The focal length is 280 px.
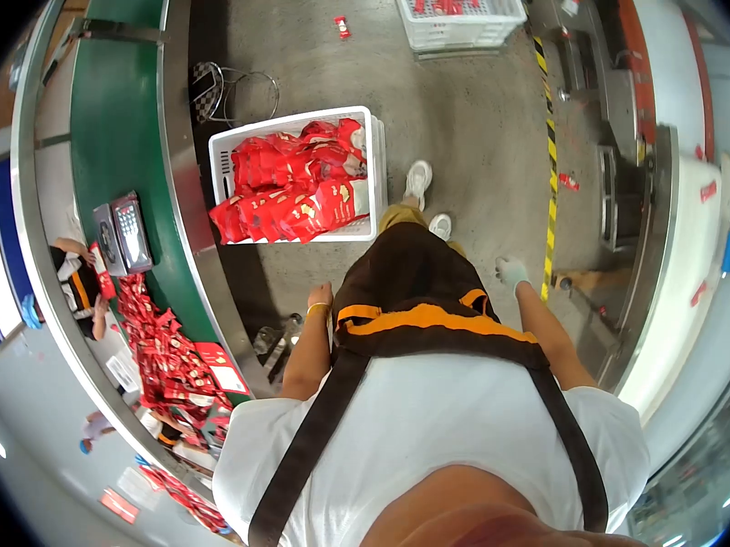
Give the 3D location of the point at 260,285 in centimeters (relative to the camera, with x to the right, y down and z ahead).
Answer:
(-59.0, 6.8, 150.2)

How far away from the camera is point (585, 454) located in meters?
0.134

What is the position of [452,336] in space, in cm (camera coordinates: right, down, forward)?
(8.5, 6.2, 26.1)

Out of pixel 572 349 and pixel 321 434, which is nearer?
pixel 321 434

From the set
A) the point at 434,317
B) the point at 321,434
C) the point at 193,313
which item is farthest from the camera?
the point at 193,313

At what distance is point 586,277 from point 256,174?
5.787 ft

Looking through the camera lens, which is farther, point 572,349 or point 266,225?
point 266,225

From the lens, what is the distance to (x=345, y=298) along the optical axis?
1.812 ft

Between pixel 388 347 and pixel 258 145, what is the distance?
1.115 metres

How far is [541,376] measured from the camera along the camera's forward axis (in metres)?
0.210

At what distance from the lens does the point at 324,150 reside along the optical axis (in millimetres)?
1038

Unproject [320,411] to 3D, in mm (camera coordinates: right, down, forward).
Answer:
(-37, 112, 208)

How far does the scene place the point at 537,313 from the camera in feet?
1.466

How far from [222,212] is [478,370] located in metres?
1.045

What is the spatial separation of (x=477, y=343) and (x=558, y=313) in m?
1.559

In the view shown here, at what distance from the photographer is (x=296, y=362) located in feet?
1.612

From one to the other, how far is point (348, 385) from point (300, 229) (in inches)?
33.39

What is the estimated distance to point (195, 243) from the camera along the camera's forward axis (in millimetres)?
889

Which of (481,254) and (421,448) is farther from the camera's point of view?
(481,254)

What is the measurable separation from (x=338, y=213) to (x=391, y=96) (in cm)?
61.9

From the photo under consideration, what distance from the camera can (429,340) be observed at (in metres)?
0.258

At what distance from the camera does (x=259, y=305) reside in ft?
4.890

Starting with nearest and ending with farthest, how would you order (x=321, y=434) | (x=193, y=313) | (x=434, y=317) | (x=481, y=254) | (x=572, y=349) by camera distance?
(x=321, y=434) < (x=434, y=317) < (x=572, y=349) < (x=193, y=313) < (x=481, y=254)
